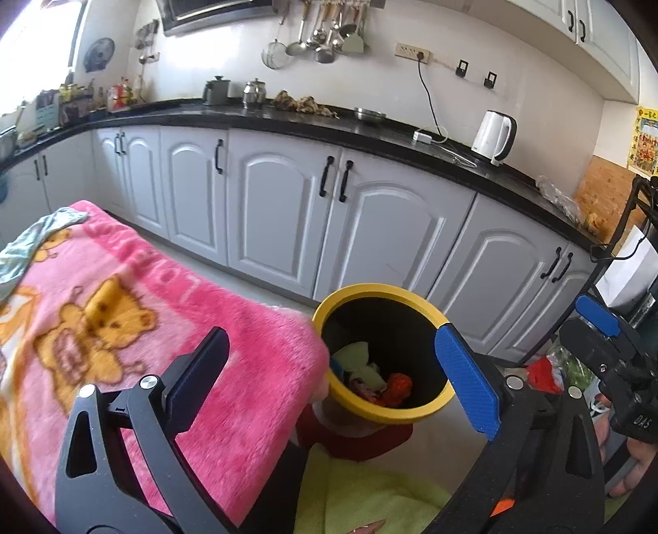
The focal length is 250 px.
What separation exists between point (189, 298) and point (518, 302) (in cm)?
97.2

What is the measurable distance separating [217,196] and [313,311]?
616 millimetres

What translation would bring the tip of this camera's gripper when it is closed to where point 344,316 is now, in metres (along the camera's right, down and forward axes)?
(0.029, 0.072, 0.355)

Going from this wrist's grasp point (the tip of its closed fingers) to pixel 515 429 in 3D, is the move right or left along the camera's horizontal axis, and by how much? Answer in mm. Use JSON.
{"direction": "right", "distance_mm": 51}

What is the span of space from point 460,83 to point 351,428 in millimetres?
1342

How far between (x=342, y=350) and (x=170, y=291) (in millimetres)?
389

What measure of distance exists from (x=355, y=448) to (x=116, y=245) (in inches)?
26.67

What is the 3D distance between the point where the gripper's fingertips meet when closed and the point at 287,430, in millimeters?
164

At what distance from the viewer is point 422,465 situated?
0.55m

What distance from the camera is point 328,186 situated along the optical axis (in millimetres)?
734

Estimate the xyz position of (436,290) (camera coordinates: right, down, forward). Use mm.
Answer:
(364, 99, 807)

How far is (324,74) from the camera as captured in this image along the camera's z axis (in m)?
1.00

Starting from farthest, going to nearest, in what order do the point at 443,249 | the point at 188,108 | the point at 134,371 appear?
1. the point at 188,108
2. the point at 443,249
3. the point at 134,371

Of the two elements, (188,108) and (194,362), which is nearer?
(194,362)

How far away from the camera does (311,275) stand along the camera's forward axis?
37.23 inches

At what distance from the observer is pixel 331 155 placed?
2.232ft

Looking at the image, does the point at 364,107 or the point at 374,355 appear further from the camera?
the point at 364,107

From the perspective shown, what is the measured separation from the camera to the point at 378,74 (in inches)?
36.70

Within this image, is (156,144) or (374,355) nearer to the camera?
(374,355)

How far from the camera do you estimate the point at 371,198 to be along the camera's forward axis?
0.71 metres

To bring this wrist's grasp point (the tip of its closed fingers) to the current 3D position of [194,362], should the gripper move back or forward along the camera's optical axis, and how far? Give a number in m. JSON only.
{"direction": "back", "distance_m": 0.051}

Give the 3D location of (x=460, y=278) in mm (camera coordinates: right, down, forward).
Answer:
(430, 57, 753)

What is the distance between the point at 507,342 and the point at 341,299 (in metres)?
0.85

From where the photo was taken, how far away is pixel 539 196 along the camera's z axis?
68.5cm

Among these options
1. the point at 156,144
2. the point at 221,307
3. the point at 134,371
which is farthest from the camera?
the point at 156,144

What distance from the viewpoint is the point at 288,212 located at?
0.83 metres

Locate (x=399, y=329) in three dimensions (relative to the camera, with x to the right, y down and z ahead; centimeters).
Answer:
(15.2, 14.7, 51.6)
